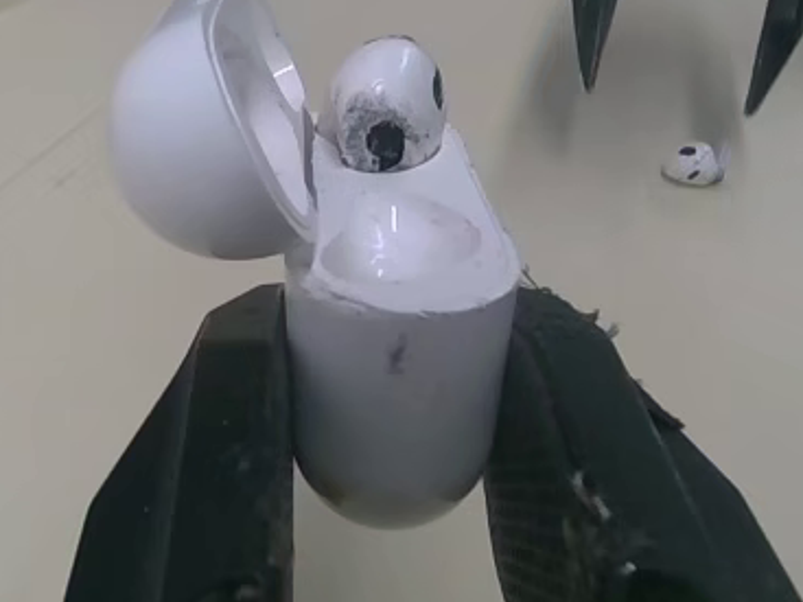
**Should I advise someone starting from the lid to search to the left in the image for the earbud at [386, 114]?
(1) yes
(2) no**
2

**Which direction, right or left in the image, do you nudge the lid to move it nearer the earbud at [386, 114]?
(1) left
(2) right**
2

